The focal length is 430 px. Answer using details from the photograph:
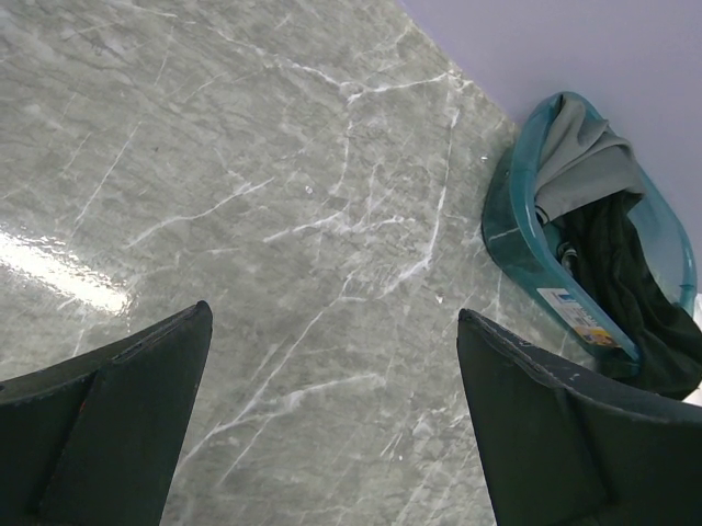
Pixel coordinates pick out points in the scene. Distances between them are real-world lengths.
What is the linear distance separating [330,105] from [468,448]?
0.369m

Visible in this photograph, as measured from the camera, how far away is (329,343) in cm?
37.0

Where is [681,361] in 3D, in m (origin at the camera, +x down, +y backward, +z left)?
(0.115, -0.512, -0.401)

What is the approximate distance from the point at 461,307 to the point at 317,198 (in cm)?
19.6

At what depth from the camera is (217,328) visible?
12.69 inches

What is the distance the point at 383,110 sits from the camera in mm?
451

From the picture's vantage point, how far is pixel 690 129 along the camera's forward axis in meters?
0.499

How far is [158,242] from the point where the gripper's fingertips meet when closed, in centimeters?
21.1

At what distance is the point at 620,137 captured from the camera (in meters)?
0.542

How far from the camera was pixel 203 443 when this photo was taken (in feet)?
0.994

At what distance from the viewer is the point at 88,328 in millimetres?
278

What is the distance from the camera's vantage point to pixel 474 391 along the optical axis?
0.421 feet

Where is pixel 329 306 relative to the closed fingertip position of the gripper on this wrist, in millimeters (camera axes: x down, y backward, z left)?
(18, -227, 11)

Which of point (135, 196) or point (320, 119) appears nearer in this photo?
point (135, 196)

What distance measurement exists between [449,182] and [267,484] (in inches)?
13.93

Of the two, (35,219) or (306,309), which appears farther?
(306,309)

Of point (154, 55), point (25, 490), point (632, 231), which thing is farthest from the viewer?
point (632, 231)

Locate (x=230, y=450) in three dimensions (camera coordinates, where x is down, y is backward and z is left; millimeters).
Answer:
(135, -312, 87)

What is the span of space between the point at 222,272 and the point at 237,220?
4.4 cm

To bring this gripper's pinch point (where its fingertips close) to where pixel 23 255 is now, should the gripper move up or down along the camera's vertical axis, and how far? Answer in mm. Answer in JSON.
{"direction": "up", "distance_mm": 24}

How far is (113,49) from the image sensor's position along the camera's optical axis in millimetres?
316

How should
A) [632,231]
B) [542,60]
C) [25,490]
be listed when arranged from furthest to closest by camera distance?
[632,231], [542,60], [25,490]

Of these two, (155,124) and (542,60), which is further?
(542,60)

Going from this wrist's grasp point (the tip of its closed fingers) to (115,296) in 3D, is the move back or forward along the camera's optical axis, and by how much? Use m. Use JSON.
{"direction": "forward", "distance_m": 0.140}

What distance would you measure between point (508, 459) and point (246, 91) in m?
0.356

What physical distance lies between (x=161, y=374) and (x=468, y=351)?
9.0 cm

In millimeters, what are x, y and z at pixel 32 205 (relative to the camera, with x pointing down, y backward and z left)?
(-39, -273, 204)
